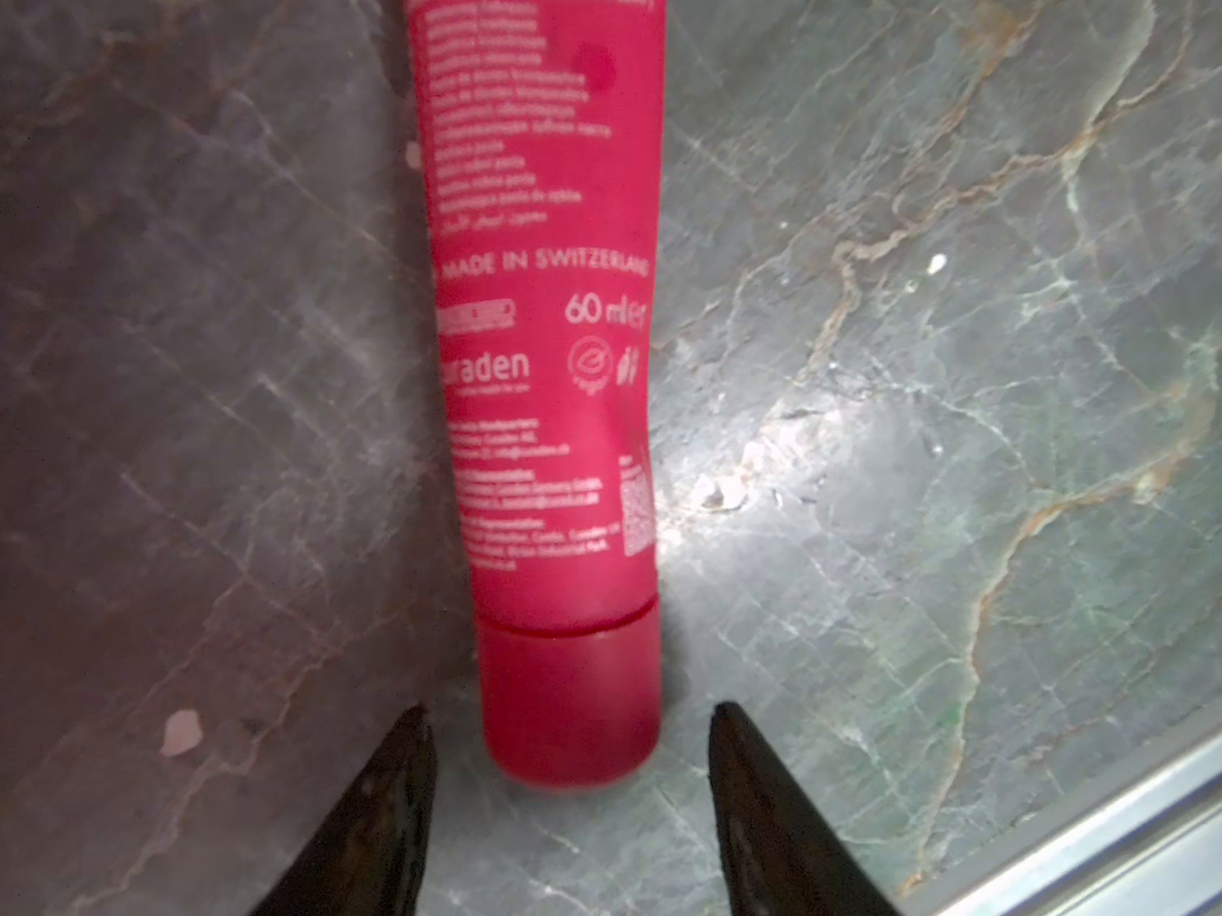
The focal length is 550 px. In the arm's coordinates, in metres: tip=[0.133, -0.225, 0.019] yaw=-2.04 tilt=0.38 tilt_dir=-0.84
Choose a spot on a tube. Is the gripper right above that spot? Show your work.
Tube: at (537, 10)
Where the gripper would land: (573, 731)
Gap right in the picture ~ -0.006 m
Gap up in the picture ~ 0.103 m
Picture right, in the arm's axes = (cos(yaw), sin(yaw)) = (cos(-2.04), sin(-2.04)) = (-0.452, -0.892)
Picture up, in the arm's axes = (-sin(yaw), cos(yaw)) = (0.892, -0.452)
Move = gap right * picture right + gap up * picture up = -0.006 * (-0.452, -0.892) + 0.103 * (0.892, -0.452) = (0.095, -0.041) m
Goal = tip + move = (0.133, -0.225) + (0.095, -0.041) = (0.228, -0.266) m
Distance to move = sqrt(0.095**2 + (-0.041)**2) = 0.103 m
Lined up (within 0.02 m)? 0.103 >= 0.02, so no
